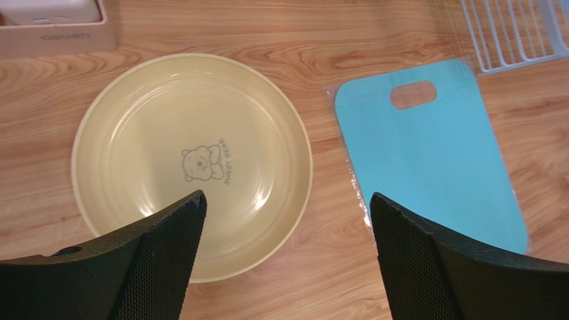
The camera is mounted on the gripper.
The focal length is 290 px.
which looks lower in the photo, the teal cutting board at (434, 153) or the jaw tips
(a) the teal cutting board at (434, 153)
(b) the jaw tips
b
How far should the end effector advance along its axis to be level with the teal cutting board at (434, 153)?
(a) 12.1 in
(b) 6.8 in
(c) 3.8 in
b
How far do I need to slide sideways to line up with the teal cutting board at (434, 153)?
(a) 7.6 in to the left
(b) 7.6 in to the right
b
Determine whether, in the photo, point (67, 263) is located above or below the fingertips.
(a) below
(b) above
a
